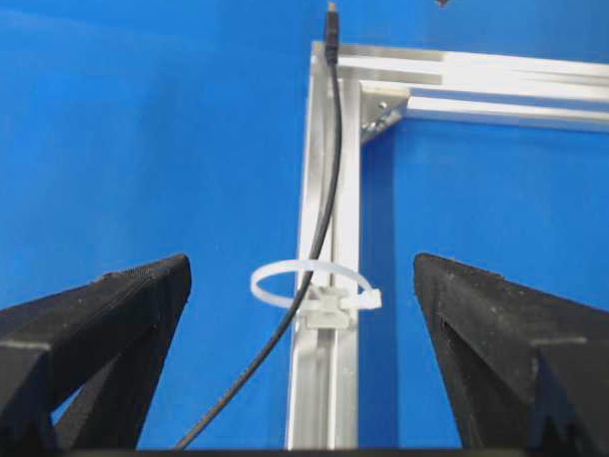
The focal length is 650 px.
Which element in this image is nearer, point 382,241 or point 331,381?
point 331,381

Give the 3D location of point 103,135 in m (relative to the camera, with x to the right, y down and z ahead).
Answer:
(-0.116, -0.053, 0.376)

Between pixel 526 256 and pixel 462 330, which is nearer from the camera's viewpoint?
pixel 462 330

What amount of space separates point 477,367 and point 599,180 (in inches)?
11.85

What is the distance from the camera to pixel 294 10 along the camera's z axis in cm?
44.1

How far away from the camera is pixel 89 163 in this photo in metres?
0.36

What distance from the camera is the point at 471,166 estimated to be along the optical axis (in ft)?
1.26

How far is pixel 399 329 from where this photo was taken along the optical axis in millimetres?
328

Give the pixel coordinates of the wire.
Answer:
(334, 177)

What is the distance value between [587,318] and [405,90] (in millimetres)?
298

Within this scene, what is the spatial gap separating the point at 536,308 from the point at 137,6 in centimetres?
39.5

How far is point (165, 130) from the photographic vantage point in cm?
38.1

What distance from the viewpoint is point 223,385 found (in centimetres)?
30.6

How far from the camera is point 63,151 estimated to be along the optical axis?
14.51 inches

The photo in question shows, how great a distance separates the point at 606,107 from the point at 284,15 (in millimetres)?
211

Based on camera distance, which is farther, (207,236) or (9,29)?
(9,29)

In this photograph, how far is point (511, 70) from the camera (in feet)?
1.25

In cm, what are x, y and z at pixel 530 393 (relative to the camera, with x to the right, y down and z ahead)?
(3.0, 2.2, 8.5)
